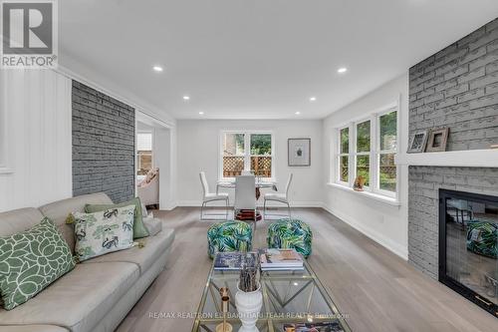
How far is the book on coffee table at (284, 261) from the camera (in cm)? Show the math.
Opposite edges: (259, 260), (303, 259)
True size ≈ 35.4 cm
Size in the image = √((303 - 259)² + (260 - 259)²) = 44 px
Focal length ≈ 250 px
Distance = focal length · true size / size in the image = 250 · 35.4 / 44 = 201.1 cm
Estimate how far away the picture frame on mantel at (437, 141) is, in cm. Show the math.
Opposite edges: (437, 129), (437, 151)
True size ≈ 22.9 cm
Size in the image = 151 - 129 = 22 px
Distance = focal length · true size / size in the image = 250 · 22.9 / 22 = 260.2 cm
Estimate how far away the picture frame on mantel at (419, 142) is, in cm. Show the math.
Opposite edges: (418, 131), (418, 152)
True size ≈ 23.9 cm
Size in the image = 152 - 131 = 21 px
Distance = focal length · true size / size in the image = 250 · 23.9 / 21 = 284.5 cm
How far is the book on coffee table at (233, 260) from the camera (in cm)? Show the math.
Opposite edges: (213, 261), (259, 261)
True size ≈ 38.3 cm
Size in the image = 259 - 213 = 46 px
Distance = focal length · true size / size in the image = 250 · 38.3 / 46 = 208.2 cm
